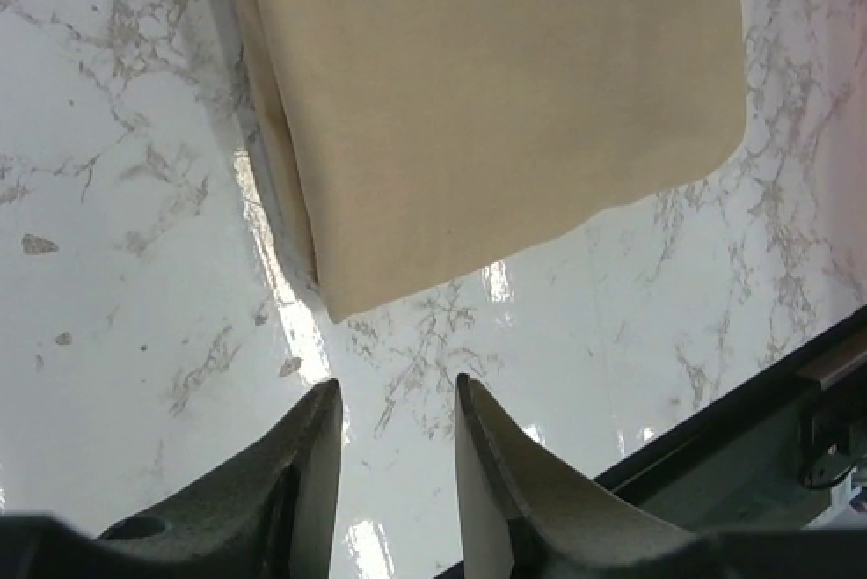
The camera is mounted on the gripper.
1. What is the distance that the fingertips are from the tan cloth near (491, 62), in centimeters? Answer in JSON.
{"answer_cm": 17.2}
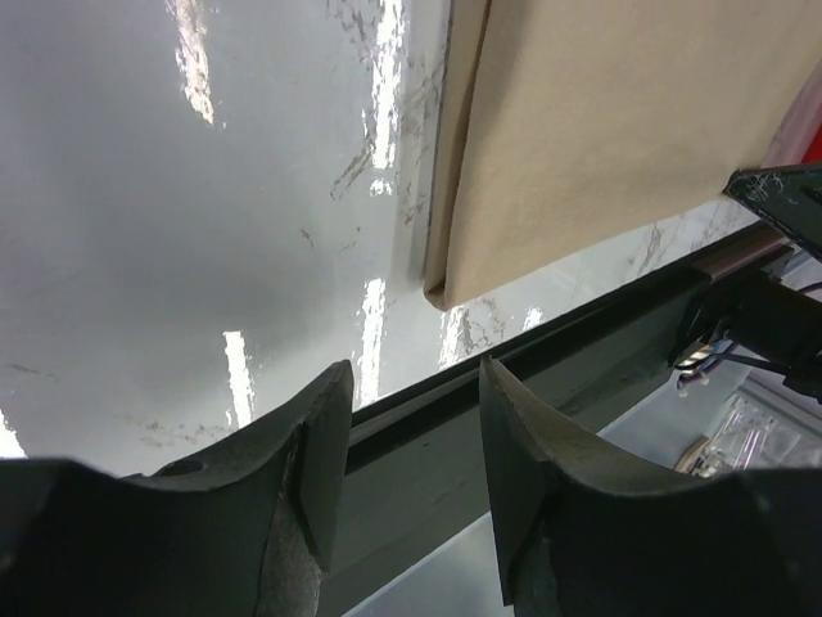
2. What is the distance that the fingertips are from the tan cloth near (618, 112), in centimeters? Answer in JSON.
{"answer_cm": 12.4}
